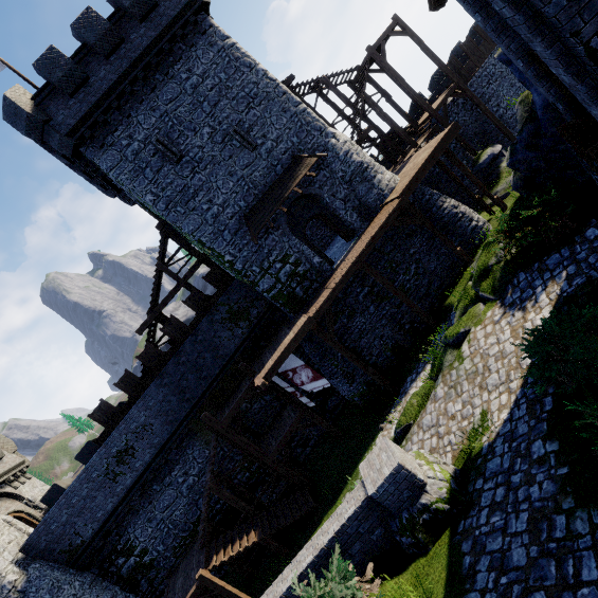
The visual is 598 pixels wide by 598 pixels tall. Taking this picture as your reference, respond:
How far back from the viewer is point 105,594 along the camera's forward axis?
57.0ft

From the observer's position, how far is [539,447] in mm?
6389

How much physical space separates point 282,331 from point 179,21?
17.0 m

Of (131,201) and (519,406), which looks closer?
(519,406)

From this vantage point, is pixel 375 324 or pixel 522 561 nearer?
pixel 522 561

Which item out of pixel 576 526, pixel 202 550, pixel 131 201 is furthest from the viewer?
pixel 131 201

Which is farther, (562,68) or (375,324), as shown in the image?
(375,324)

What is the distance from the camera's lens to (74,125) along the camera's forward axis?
653 inches

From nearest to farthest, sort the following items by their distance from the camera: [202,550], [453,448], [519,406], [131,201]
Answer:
[519,406] → [453,448] → [202,550] → [131,201]

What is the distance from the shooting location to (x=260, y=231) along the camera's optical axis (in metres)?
18.7

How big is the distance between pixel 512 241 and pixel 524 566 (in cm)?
841

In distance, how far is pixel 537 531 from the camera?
5.04 meters

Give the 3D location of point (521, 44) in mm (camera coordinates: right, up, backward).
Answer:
(5333, 6084, -7919)

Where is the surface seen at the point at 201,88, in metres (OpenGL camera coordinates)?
(-5.10, 11.14, -18.03)

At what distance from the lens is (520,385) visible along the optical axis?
825cm

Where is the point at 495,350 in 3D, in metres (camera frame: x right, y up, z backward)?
(5.83, -1.52, -9.82)

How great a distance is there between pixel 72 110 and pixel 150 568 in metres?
24.4

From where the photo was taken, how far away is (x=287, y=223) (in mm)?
18878

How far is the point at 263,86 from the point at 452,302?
1566 centimetres

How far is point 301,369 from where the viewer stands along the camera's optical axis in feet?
54.4

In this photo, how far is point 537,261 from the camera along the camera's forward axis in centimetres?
1018

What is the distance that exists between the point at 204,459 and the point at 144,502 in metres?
3.79

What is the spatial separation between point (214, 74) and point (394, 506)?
20.7 metres
